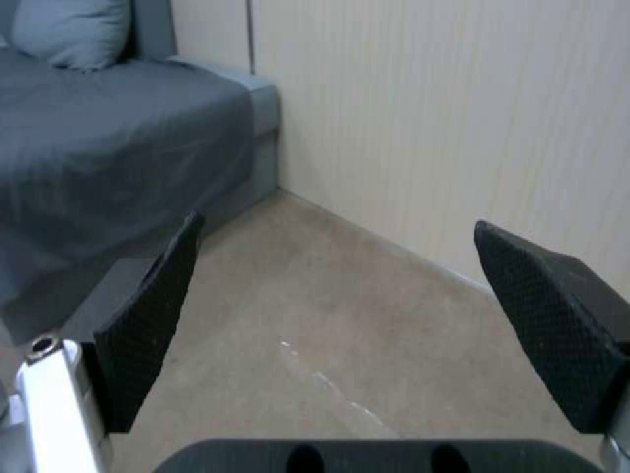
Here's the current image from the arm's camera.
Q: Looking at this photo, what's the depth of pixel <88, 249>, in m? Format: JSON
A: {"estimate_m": 0.656}
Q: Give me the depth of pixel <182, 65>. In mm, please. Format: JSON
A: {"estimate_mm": 1104}
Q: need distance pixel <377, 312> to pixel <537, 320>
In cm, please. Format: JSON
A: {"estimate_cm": 66.6}
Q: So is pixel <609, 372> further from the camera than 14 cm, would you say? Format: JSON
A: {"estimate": false}
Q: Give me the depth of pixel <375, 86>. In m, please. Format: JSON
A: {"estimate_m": 0.826}
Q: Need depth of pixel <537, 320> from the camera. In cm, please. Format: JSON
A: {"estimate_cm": 9.3}
